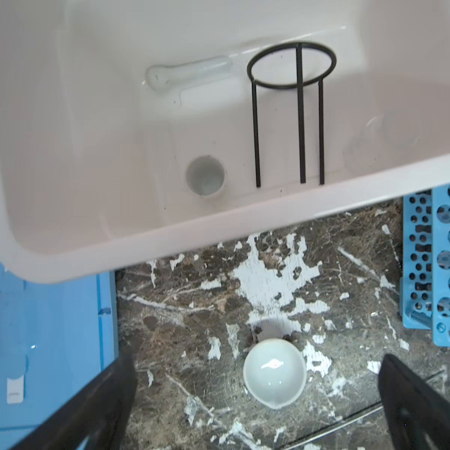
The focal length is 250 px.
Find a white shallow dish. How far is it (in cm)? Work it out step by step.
Position in the image: (274, 374)
Edges: (252, 349), (299, 396)
Apparent size = sqrt((299 - 252)^2 + (396 - 349)^2) = 66 px
Real size ≈ 6.6 cm
Distance = focal length * real size / apparent size = 250 * 6.6 / 66 = 25.0 cm
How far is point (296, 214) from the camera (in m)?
0.122
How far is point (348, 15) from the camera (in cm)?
30.3
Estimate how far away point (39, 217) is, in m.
0.144
